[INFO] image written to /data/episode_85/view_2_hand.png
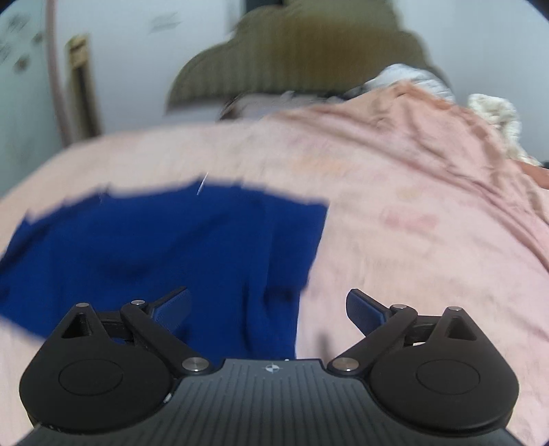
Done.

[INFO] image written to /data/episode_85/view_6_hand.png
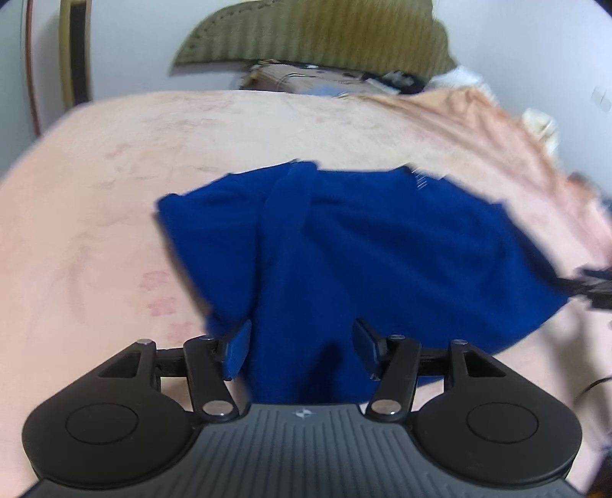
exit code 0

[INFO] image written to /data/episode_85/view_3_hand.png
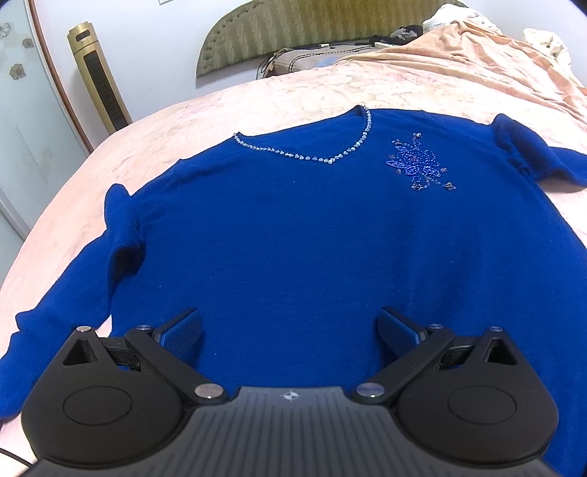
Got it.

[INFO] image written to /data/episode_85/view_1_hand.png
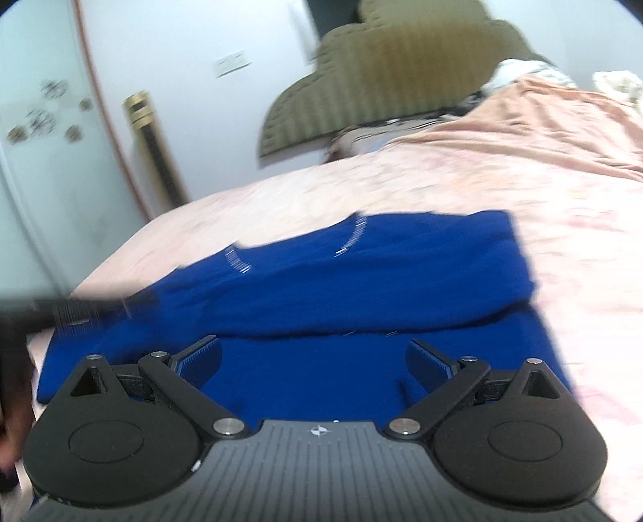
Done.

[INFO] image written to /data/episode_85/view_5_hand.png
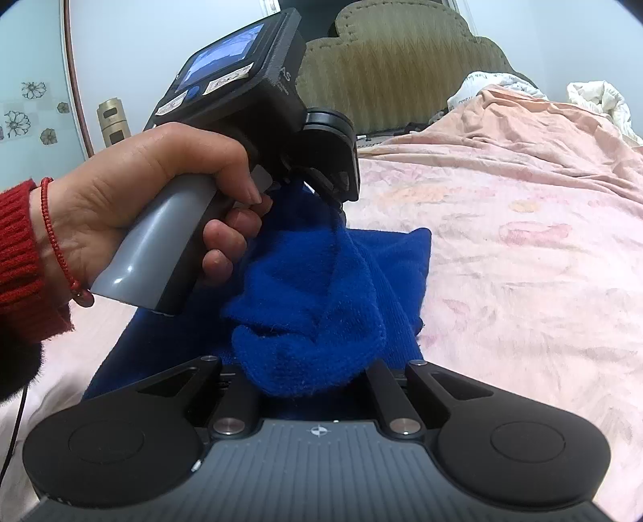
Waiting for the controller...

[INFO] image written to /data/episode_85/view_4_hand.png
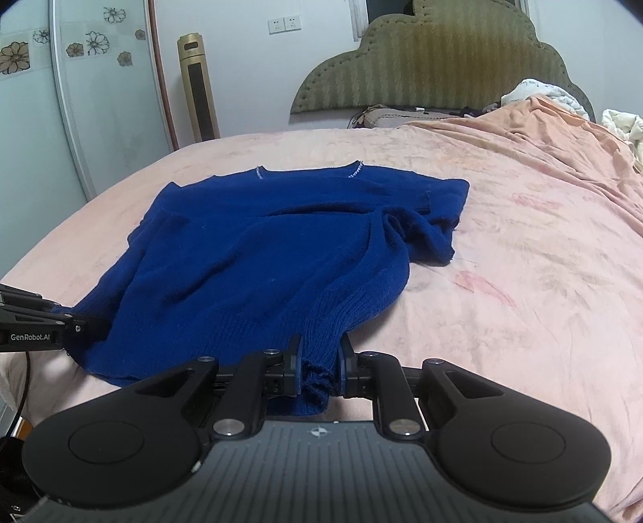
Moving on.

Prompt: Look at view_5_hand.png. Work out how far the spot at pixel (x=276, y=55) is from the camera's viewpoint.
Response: 0.131 m.

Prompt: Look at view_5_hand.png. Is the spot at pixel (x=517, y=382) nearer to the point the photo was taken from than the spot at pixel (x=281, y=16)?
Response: Yes.

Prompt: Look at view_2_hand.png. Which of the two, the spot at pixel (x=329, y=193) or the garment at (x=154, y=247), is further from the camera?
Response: The spot at pixel (x=329, y=193).

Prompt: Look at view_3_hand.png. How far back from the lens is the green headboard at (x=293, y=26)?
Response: 1.085 m.

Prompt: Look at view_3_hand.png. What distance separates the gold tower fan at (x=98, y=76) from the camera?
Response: 0.802 m.

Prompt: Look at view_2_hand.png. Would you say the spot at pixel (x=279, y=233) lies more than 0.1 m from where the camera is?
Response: Yes.

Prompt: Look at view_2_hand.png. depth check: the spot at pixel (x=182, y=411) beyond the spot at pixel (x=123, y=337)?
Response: No.

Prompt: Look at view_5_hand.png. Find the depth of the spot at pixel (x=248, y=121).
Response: 0.143 m.

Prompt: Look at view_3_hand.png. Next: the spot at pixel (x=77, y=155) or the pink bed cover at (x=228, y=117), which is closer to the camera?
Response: The pink bed cover at (x=228, y=117).

